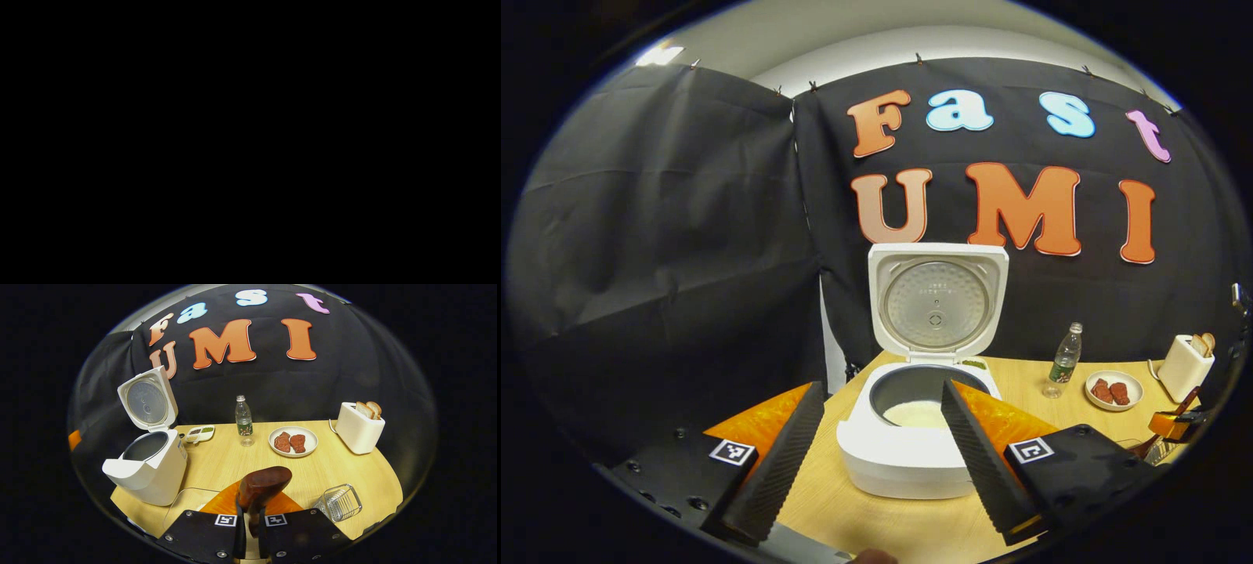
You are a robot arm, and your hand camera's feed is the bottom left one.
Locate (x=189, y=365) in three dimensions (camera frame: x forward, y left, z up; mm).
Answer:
(595, 354, 413)

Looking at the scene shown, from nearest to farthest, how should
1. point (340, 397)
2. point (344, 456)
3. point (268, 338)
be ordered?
point (344, 456) < point (268, 338) < point (340, 397)

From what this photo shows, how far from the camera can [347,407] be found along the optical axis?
388mm

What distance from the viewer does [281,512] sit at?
7.5 centimetres

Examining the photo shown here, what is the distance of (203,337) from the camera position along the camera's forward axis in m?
0.484

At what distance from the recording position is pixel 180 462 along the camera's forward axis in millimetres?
354

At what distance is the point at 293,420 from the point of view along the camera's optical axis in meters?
0.716

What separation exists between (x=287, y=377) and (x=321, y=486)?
57.7 cm

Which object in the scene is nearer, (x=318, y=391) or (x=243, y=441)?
(x=243, y=441)

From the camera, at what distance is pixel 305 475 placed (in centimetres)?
32.1

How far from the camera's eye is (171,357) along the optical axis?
1.851ft

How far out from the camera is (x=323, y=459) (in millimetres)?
370

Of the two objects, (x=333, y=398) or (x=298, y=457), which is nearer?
(x=298, y=457)

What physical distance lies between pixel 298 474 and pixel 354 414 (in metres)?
0.324

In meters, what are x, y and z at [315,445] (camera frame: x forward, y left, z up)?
(0.426, -0.251, -0.080)

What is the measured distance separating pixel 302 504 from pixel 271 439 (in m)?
0.319

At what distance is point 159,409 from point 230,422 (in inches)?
18.97

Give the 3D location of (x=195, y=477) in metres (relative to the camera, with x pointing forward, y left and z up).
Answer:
(0.368, 0.183, -0.197)

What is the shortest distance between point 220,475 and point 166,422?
0.931 feet

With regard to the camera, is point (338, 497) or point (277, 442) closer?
point (338, 497)

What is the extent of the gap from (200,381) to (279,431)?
1.810 feet

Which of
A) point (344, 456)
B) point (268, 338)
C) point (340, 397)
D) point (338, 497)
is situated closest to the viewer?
point (338, 497)

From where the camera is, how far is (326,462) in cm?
34.8
